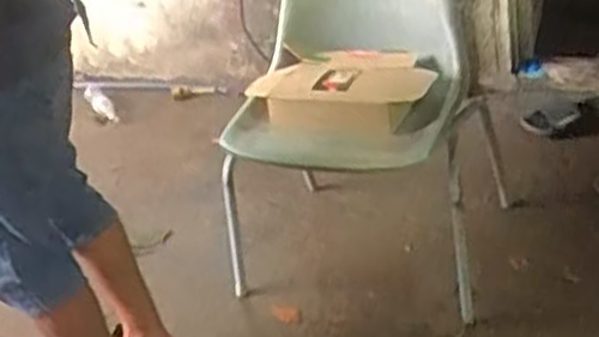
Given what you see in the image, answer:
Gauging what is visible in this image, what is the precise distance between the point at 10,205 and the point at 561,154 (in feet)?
5.079

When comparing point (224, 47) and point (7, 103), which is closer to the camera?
point (7, 103)

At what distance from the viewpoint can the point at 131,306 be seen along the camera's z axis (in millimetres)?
1797

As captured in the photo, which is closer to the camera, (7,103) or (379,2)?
(7,103)

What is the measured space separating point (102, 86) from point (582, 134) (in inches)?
59.25

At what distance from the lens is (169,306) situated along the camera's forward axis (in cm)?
216.4

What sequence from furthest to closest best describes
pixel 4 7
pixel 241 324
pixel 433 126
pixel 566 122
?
pixel 566 122 > pixel 241 324 > pixel 433 126 > pixel 4 7

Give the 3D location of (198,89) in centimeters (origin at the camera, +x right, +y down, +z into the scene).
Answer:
(-31.2, -24.6, 275.0)

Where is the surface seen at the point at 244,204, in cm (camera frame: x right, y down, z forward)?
(-14.3, 9.5, 236.4)

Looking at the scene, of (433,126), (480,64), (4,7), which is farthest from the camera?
(480,64)

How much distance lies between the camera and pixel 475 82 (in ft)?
8.324

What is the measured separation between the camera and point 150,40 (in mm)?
2881

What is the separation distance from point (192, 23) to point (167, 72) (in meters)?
0.206

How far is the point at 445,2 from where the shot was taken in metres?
1.869

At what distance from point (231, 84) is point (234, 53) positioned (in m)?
0.109

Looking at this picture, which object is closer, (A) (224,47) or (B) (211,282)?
(B) (211,282)

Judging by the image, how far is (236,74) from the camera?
2.729 metres

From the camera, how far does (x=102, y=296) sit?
174.3cm

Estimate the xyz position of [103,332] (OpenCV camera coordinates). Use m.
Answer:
(-0.347, 0.291, 1.617)

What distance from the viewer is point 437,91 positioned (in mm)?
1656

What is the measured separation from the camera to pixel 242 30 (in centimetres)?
265.9

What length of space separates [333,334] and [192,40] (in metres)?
1.181

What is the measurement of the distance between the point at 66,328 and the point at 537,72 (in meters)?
1.477
